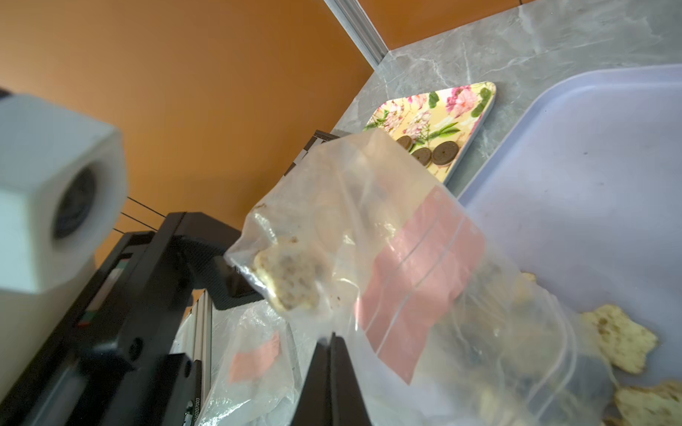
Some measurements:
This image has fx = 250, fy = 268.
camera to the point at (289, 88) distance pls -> 59.7 centimetres
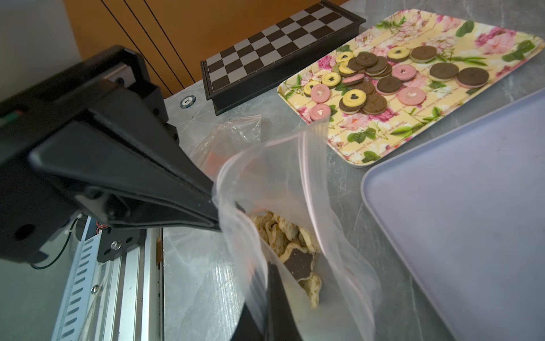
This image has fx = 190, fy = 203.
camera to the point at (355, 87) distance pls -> 29.0 centimetres
